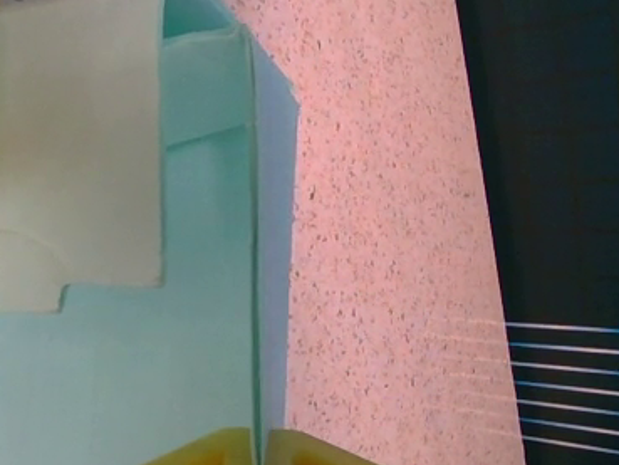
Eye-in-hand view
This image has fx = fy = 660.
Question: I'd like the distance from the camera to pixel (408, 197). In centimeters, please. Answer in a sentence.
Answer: From where the picture was taken, pixel (408, 197) is about 38.5 cm away.

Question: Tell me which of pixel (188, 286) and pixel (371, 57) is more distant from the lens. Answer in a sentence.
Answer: Comparing how far pixel (188, 286) and pixel (371, 57) are from the camera, the farther is pixel (371, 57).

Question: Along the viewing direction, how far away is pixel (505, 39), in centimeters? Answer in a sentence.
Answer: The estimated depth of pixel (505, 39) from the camera is 47.0 cm.

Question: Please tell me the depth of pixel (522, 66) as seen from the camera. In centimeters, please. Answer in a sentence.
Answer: From the viewpoint of this photo, pixel (522, 66) is 47.2 cm away.

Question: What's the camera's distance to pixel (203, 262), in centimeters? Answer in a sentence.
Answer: From where the picture was taken, pixel (203, 262) is about 13.5 cm away.

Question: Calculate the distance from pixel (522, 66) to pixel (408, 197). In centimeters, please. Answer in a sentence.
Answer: From pixel (522, 66) to pixel (408, 197) it is 15.9 cm.

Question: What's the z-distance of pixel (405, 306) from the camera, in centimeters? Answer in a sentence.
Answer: The camera is separated from pixel (405, 306) by 38.1 cm.

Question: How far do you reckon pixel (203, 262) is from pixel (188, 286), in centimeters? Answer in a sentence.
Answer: The real-world distance between pixel (203, 262) and pixel (188, 286) is approximately 0.6 cm.

